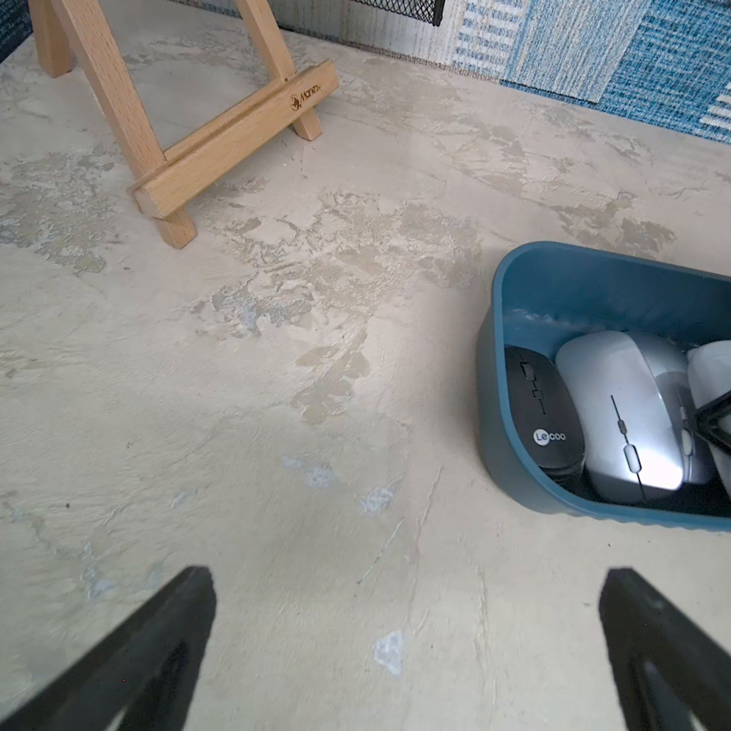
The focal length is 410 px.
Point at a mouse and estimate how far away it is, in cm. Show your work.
Pixel: (633, 448)
Endpoints: (581, 428), (663, 403)
Span in pixels = sqrt((663 - 581)^2 + (428 - 403)^2) = 86 px
Real span ≈ 5.0 cm
Distance from the camera = focal length * real span / span in pixels = 410 * 5.0 / 86 = 23.8 cm
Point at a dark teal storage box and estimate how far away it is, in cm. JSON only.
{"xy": [563, 290], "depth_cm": 29.6}
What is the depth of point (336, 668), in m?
0.197
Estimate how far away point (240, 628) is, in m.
0.197
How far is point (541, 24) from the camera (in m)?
0.454
